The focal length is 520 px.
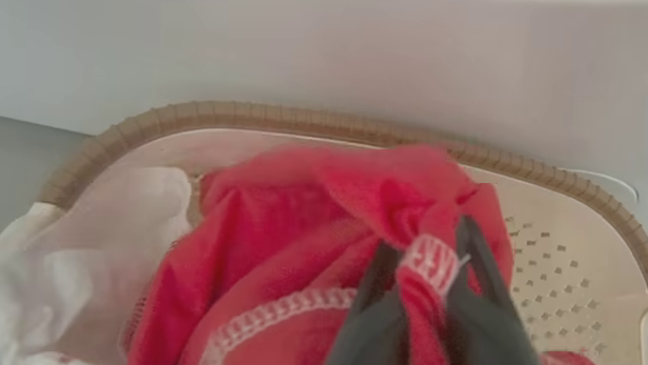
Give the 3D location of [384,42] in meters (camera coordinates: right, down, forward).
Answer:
(0.024, -0.056, 0.201)

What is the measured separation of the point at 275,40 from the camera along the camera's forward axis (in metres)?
0.21

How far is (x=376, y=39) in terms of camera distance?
0.653ft

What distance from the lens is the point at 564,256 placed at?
261 mm

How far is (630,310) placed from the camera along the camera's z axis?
23.0 cm

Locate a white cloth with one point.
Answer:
(62, 274)

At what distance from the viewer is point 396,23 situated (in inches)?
7.38

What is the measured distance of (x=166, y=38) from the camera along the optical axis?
0.735 feet

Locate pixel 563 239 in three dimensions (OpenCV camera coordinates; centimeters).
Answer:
(12.8, 3.2, 26.0)

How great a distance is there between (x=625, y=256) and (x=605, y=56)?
11.1 cm

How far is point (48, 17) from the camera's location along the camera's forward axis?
22.5cm

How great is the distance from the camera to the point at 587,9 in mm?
158
